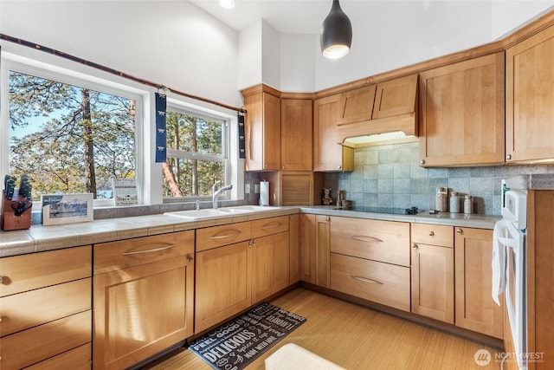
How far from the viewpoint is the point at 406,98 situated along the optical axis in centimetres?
228

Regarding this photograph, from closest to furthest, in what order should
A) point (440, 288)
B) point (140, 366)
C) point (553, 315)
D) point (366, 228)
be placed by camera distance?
point (553, 315), point (140, 366), point (440, 288), point (366, 228)

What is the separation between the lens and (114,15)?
1.92 metres

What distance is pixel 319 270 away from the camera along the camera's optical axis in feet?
8.57

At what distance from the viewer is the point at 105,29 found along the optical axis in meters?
1.87

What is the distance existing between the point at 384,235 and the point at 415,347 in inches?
33.0

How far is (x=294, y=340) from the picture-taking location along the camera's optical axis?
1864 mm

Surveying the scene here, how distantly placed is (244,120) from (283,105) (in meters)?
0.51

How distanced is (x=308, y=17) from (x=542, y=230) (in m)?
2.79

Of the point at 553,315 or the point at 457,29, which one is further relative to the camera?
the point at 457,29

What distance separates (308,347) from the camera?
69.9 inches

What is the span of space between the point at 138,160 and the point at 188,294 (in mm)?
1236

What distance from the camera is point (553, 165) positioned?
1922mm

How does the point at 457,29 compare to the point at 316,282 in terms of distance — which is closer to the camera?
the point at 457,29

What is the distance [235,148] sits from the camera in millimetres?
2930

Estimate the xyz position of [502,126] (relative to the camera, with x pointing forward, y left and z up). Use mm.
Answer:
(1920, -1755, 451)

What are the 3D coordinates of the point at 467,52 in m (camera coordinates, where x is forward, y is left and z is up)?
(2.02, -1.56, 1.08)

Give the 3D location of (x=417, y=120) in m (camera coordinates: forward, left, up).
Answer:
(2.29, -1.31, 0.60)

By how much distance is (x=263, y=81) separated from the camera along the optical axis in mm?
2734

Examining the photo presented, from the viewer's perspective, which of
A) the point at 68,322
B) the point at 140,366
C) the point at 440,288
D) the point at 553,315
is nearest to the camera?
the point at 553,315

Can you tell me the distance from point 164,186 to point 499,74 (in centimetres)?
298

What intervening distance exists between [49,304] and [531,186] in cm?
208

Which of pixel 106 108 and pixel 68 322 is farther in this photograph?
pixel 106 108
